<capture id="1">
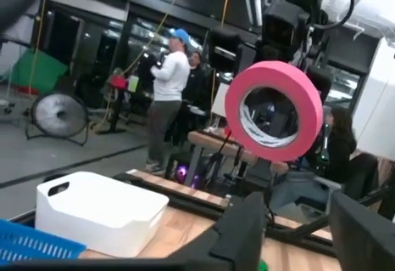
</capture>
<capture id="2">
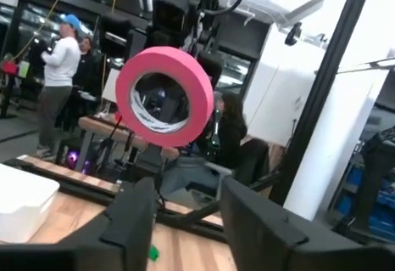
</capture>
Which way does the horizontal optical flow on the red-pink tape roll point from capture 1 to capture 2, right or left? Left.
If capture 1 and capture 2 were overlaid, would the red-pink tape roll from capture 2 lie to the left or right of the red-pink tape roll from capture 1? Left.
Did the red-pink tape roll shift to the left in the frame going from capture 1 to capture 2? Yes.
